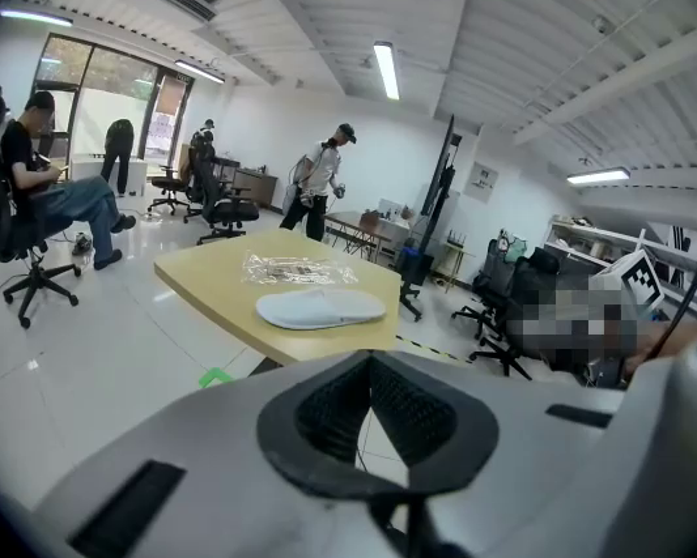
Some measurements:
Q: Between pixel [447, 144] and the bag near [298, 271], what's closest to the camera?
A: The bag near [298, 271], I think.
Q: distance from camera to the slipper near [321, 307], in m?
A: The camera is 0.416 m from the slipper near [321, 307].
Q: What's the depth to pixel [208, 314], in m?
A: About 0.361 m.
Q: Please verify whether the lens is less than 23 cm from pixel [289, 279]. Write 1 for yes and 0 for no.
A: 0
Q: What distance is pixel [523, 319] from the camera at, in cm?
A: 123.3 cm from the camera.
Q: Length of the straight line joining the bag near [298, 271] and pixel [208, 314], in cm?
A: approx 29.3 cm
